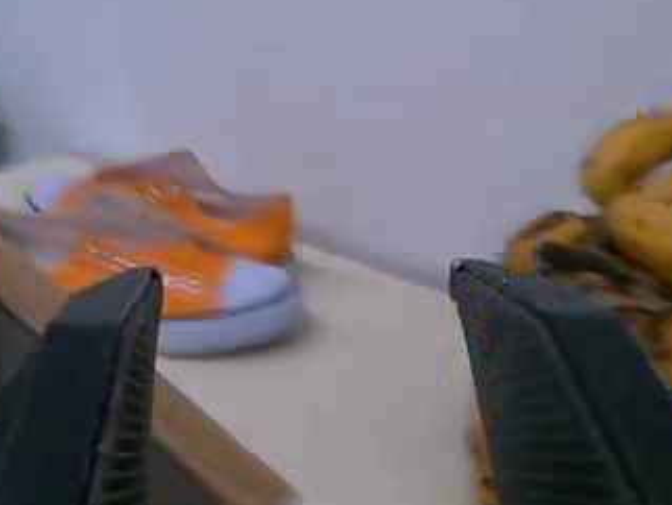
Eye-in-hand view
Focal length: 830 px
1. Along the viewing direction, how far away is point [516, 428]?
Depth: 8.8 cm.
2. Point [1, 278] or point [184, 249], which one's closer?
Point [1, 278] is nearer.
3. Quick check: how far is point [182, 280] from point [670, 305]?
I get 30.8 cm.
